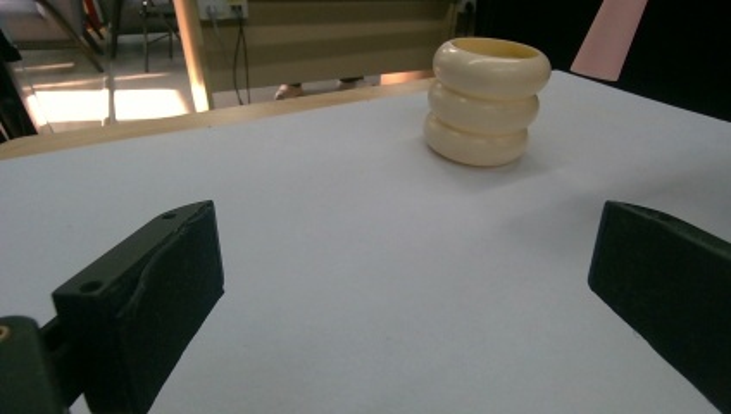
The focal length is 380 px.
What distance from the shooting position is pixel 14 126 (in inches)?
45.94

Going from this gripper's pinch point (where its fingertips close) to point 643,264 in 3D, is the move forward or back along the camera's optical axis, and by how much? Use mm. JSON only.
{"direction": "back", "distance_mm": 31}

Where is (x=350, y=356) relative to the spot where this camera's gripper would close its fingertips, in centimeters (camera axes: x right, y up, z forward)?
(-1.7, -7.4, 7.8)

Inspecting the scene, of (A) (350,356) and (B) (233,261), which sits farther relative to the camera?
(B) (233,261)

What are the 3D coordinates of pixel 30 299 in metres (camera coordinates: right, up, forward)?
(-0.187, -0.051, 0.207)

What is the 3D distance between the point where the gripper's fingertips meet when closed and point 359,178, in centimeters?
22.0

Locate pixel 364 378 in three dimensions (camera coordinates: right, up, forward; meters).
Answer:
(-0.001, -0.083, 0.180)

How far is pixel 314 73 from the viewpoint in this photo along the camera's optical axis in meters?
1.584

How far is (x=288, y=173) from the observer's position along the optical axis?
1.084 feet

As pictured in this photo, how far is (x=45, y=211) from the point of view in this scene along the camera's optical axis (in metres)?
0.270

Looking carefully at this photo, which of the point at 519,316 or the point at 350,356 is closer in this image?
the point at 350,356

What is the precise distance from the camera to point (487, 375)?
185 millimetres

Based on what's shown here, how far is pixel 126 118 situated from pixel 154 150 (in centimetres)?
209.0

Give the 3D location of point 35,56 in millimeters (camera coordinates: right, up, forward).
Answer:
(-2553, 1169, 2874)

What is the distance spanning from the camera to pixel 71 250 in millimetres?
239

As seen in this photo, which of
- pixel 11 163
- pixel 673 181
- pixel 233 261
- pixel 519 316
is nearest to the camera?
pixel 519 316

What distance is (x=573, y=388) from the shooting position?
0.181 meters

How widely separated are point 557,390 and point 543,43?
121.6cm

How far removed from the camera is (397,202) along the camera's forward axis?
303 millimetres

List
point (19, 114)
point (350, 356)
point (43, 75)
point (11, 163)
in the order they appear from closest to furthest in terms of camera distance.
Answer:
point (350, 356), point (11, 163), point (19, 114), point (43, 75)

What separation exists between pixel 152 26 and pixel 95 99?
0.795 meters

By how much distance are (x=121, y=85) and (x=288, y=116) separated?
264.6cm

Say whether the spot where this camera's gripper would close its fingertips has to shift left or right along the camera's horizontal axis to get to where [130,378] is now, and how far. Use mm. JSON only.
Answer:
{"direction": "left", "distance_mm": 48}

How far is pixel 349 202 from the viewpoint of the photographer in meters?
0.299

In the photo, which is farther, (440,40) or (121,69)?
(121,69)

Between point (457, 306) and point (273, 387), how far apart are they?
110 millimetres

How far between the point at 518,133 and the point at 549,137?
10.7 cm
